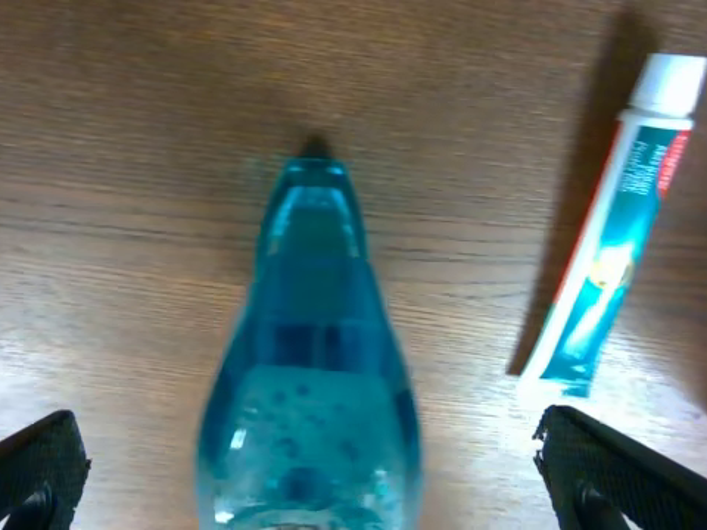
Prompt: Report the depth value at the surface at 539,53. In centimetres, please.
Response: 17.5cm

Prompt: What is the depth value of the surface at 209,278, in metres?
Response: 0.200m

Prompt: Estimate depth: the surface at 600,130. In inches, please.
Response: 7.4in

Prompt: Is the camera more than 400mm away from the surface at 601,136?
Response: No

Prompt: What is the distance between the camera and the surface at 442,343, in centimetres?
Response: 22.0cm

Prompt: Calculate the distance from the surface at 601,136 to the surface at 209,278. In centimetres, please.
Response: 16.5cm

